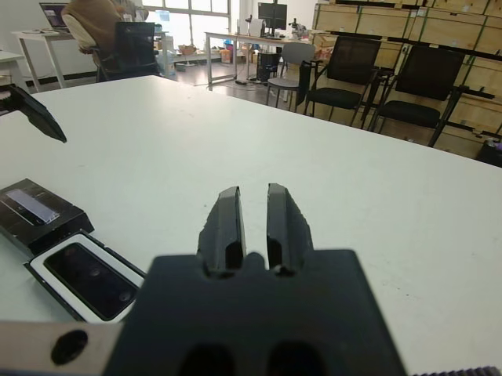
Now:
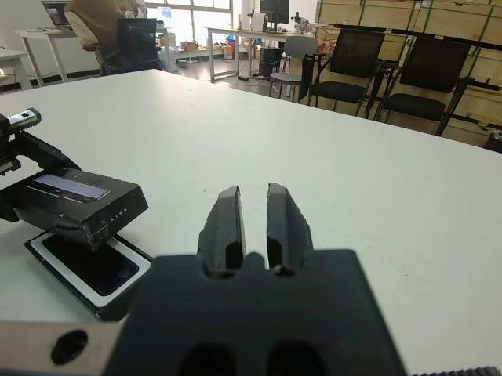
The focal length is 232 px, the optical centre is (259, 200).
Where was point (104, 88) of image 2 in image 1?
[102, 95]
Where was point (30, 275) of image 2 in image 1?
[30, 295]
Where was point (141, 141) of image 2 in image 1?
[140, 152]
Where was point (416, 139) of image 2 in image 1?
[411, 151]
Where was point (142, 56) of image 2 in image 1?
[140, 59]
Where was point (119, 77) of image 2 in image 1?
[117, 83]
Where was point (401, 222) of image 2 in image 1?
[398, 238]
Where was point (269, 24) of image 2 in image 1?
[267, 30]
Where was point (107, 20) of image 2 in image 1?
[105, 23]
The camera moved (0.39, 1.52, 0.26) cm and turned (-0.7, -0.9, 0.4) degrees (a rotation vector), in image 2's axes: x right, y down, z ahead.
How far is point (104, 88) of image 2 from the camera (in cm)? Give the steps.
Same point in image 1: (102, 95)
Lens distortion: small
Without the rotation = (102, 95) rotated by (0.7, 0.9, -0.4) degrees = (106, 94)
Parallax in y = 94 - 88 = 6 px, too small to triangulate
Estimated depth ~ 63.1 cm
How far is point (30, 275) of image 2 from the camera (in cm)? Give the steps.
Same point in image 1: (30, 295)
Lens distortion: too large to triangulate
Estimated depth ~ 18.2 cm
